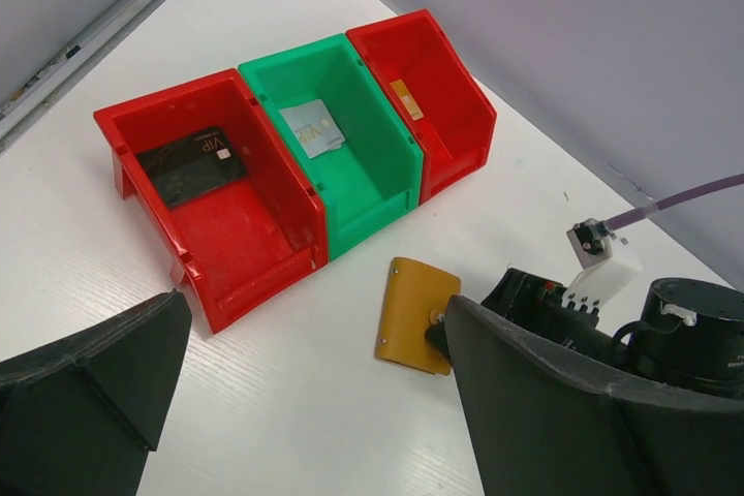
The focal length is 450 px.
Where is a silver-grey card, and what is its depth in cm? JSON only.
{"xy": [314, 126], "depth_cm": 46.9}
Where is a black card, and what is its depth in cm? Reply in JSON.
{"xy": [193, 165], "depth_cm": 40.2}
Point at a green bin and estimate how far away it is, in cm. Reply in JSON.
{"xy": [371, 178], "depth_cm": 47.9}
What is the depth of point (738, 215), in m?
0.635
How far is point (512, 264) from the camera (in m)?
0.533
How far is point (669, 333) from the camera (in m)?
0.270
